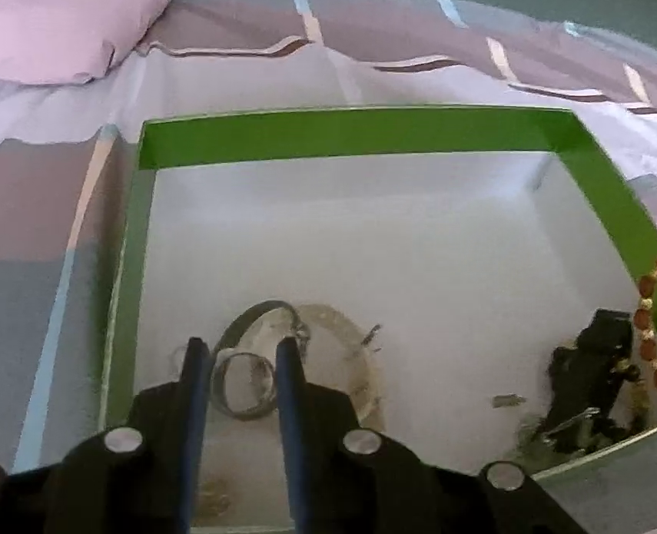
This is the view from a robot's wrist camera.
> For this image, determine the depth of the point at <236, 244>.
Roughly 27.5 cm from the viewpoint.
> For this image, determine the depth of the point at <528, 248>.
Roughly 29.3 cm from the viewpoint.
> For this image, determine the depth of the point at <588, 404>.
Roughly 18.7 cm from the viewpoint.
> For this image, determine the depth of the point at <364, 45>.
Roughly 44.1 cm from the viewpoint.
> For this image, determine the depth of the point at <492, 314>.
Roughly 26.2 cm from the viewpoint.
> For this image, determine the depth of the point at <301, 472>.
Roughly 7.8 cm from the viewpoint.
